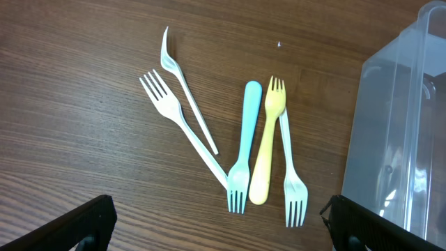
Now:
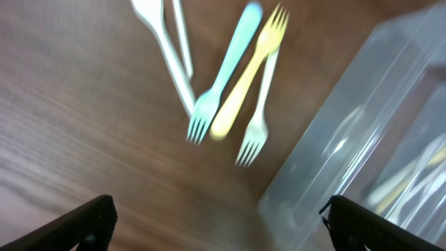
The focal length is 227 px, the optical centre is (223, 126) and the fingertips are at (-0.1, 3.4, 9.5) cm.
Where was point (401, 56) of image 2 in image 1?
[396, 80]
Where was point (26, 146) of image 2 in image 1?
out of view
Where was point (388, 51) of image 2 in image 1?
[384, 80]
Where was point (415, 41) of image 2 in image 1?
[401, 64]
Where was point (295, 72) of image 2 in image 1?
[309, 122]
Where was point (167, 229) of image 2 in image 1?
out of view
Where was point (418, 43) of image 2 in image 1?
[405, 65]
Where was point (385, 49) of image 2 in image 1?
[381, 79]
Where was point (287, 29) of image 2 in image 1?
[287, 90]
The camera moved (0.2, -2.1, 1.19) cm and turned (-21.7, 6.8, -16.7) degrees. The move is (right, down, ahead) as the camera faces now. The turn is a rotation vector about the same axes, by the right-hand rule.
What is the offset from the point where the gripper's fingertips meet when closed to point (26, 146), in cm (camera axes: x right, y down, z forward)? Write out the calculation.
Same point in image 1: out of view, so can't triangulate
Depth by eye: about 22.2 cm
Right of the camera: about -19.6 cm
Down from the camera: about 2.0 cm
Offset = (right, down, depth) - fingertips = (-19.6, 2.0, 22.2) - (-0.1, 3.4, 9.5) = (-19.5, -1.4, 12.7) cm
Is that point where the fingertips would close? no
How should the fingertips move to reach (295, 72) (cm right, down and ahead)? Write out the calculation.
Same point in image 1: (309, 122)
Lens distortion: small
Corrected for the turn = (309, 122) rotated by (21.7, -6.8, 16.7) degrees = (294, 57)
Parallax in y = 57 - 72 = -15 px
Pixels from centre = 57 - 126 = -69 px
Depth = (focal length * move down - pixels from centre * move ahead) / parallax = (227 * (-2.1) - (-69) * 1.19) / (-15) = (-476.7 - (-82.11)) / (-15) = -394.59 / (-15) = 26.3 cm
Right of the camera = (x - centre x) * depth / focal length = (295 - 223) * 26.3 / 227 = 8.3 cm
Down from the camera = (y - centre y) * depth / focal length = (72 - 126) * 26.3 / 227 = -6.3 cm
Offset = (right, down, depth) - fingertips = (8.3, -6.3, 26.3) - (-0.1, 3.4, 9.5) = (8.4, -9.7, 16.8) cm
Is that point where the fingertips would close? no
